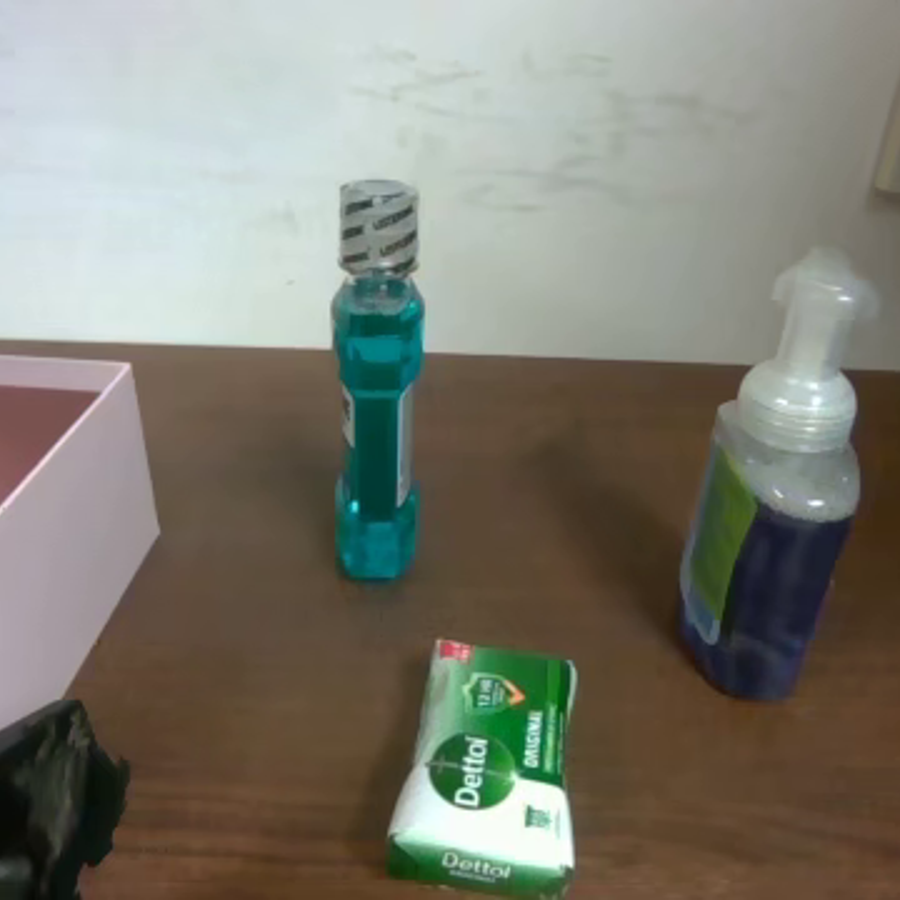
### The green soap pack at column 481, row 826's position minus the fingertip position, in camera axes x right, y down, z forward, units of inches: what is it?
-0.1, 3.1, 5.8

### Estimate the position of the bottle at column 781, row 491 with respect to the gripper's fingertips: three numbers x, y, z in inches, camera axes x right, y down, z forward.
4.2, -0.7, 7.9

